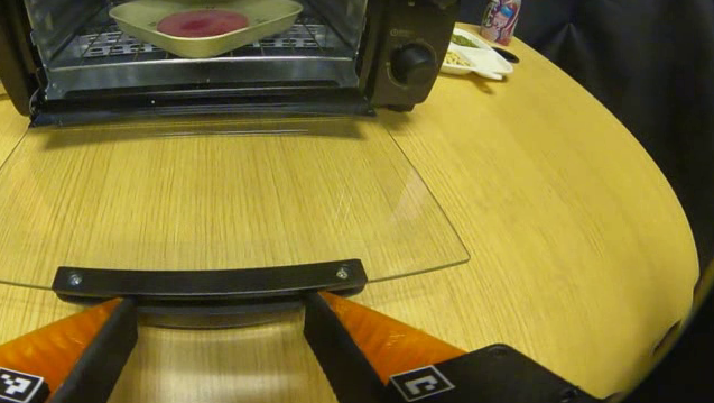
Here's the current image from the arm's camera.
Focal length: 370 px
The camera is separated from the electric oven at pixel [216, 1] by 26.5 centimeters.
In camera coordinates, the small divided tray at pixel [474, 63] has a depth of 38.4 centimeters.
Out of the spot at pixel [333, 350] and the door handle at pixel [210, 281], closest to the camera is the spot at pixel [333, 350].
